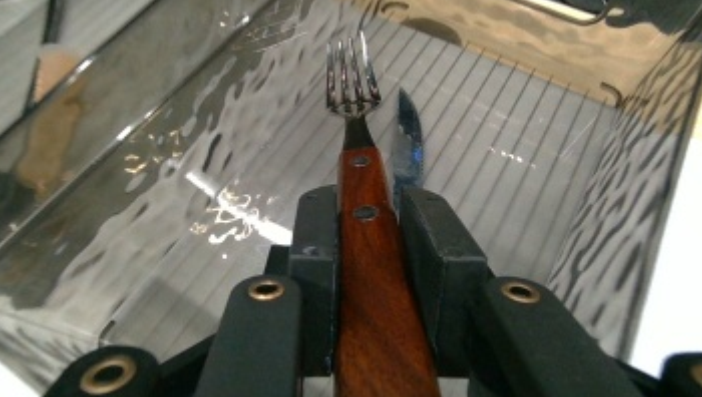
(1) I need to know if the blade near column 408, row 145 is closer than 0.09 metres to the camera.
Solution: No
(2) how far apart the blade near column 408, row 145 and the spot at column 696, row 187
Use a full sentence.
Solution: Measured point to point, the blade near column 408, row 145 and the spot at column 696, row 187 are 0.139 metres apart.
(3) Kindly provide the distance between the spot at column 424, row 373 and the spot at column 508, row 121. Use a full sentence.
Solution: The straight-line distance between the spot at column 424, row 373 and the spot at column 508, row 121 is 0.192 metres.
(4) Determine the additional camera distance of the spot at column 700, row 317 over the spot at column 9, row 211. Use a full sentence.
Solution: The spot at column 700, row 317 is more remote from the camera than the spot at column 9, row 211 by 0.044 metres.
